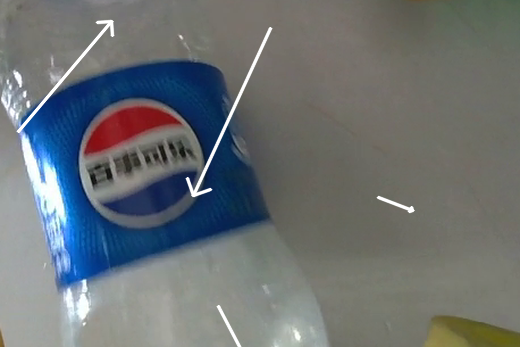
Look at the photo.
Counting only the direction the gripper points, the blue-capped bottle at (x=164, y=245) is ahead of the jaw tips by 0.6 cm.
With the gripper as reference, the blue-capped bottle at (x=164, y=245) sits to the left.
